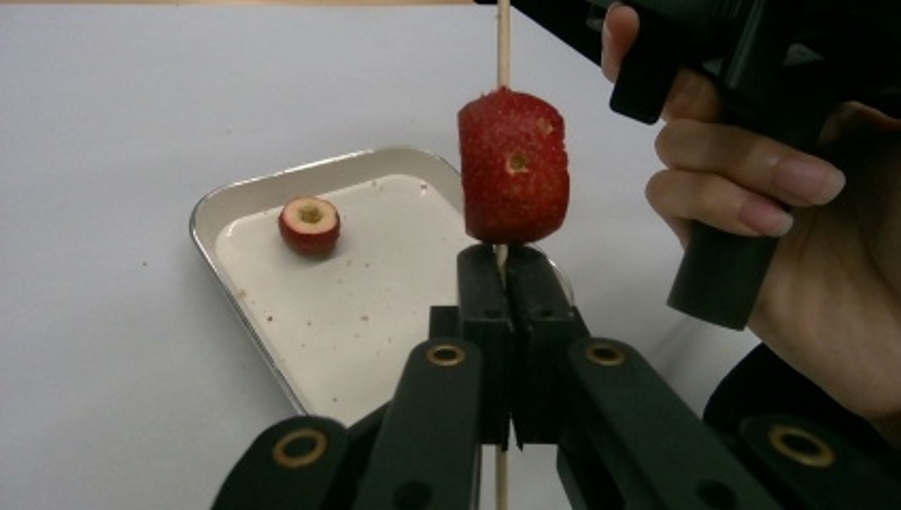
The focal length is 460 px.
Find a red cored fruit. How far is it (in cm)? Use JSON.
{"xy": [309, 217], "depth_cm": 22.9}
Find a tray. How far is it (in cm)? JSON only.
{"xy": [332, 313], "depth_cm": 21.2}
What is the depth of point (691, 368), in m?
0.251
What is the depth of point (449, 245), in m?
0.264
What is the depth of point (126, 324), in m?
0.186
